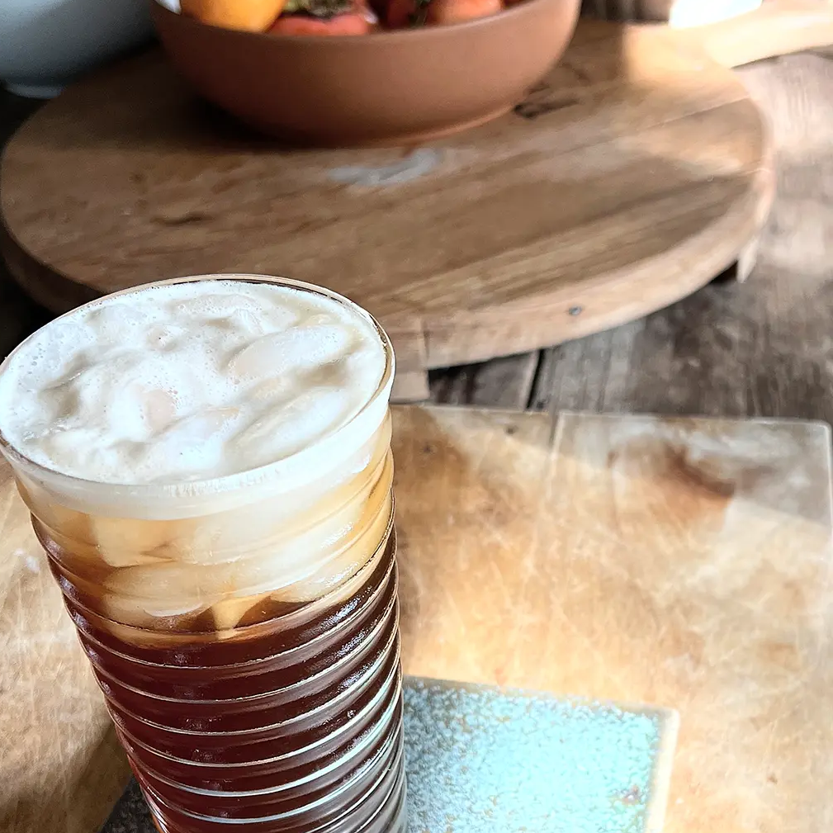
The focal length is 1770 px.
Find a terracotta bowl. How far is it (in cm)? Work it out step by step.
Pixel: (366, 65)
Edge pixels: (172, 62), (550, 68)
Size in pixels = √((550 − 172)² + (68 − 62)²) = 378 px
Real size ≈ 22.5 cm
Distance from the camera = focal length × real size / size in pixels = 1770 × 22.5 / 378 = 105.4 cm
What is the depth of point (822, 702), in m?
0.74
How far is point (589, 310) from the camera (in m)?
0.95
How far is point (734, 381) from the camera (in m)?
0.95
